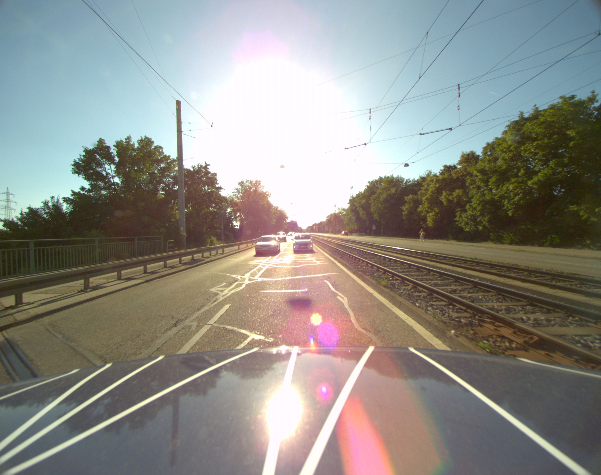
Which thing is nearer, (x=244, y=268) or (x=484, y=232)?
(x=244, y=268)

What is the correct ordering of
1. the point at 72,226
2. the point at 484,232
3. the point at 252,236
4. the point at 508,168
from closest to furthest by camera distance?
the point at 72,226
the point at 508,168
the point at 484,232
the point at 252,236

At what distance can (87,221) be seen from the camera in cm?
1498

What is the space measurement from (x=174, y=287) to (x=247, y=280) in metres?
2.37

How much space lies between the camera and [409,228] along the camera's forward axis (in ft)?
145

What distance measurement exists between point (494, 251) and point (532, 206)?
9351mm

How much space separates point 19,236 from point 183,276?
11830 millimetres

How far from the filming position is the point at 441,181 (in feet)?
115

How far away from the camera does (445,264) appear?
38.5 ft

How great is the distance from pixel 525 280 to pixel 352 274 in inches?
221

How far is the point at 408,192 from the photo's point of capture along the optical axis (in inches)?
2208

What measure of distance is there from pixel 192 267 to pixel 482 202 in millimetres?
28498

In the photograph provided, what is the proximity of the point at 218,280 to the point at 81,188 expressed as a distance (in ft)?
60.0

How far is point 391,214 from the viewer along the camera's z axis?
51.2 metres

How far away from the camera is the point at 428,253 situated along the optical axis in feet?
60.2

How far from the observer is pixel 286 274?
9152mm

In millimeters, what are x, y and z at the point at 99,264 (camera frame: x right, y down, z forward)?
(-9544, 1287, 10453)

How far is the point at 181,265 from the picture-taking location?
11311mm

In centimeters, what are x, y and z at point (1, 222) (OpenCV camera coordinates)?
(-1701, -87, 1240)

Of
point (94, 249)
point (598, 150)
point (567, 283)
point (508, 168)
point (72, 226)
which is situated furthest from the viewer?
point (508, 168)

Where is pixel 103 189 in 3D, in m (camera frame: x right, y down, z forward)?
(-16.40, -4.00, 18.27)

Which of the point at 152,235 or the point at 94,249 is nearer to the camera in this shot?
the point at 94,249

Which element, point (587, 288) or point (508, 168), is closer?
point (587, 288)
